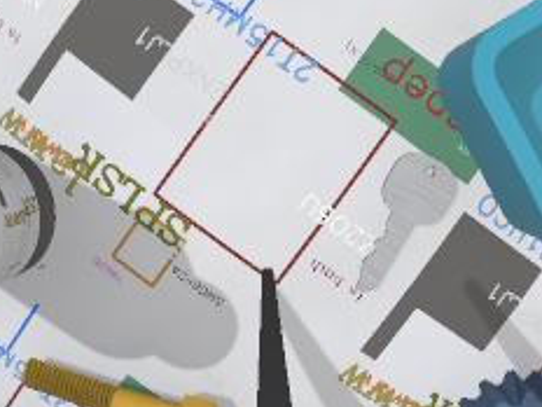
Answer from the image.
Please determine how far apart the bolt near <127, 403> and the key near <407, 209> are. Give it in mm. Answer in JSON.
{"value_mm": 119}
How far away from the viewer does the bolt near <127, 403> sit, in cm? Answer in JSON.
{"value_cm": 21.0}
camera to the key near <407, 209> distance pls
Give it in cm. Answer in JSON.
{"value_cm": 21.1}
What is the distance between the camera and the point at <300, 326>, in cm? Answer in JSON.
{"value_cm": 22.0}
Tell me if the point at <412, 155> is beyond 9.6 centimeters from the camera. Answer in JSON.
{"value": true}
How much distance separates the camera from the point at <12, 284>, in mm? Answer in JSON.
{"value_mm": 223}
